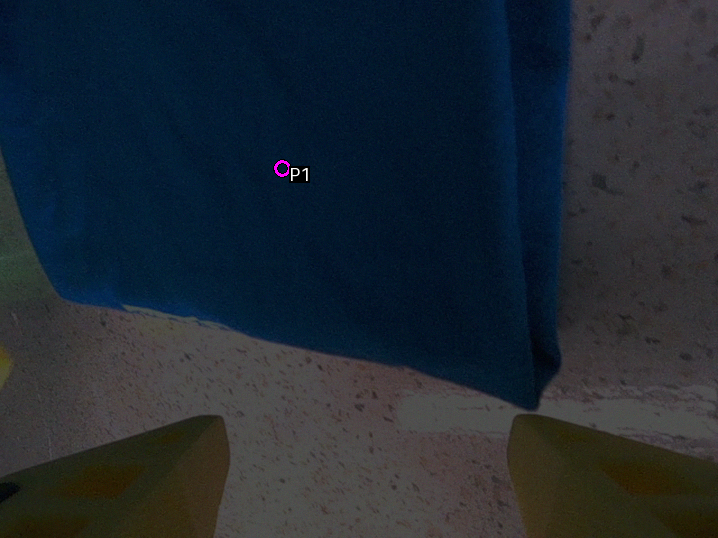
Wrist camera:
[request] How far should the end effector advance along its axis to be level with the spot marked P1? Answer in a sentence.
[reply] The spot marked P1 is 77mm ahead.
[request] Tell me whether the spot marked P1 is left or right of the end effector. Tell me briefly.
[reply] Hmm, left.
